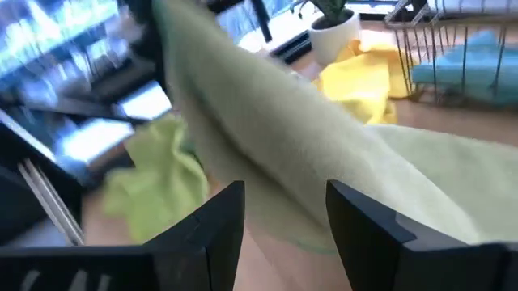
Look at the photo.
How much further along its pointing direction must the tool tip go to reach the level of the blue towel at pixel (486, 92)?
around 8.1 in
Work out how far the gripper fingertips are from the cloth at pixel (157, 191).
around 13.6 in
Side offset from my fingertips to the blue towel?
right by 9.7 in
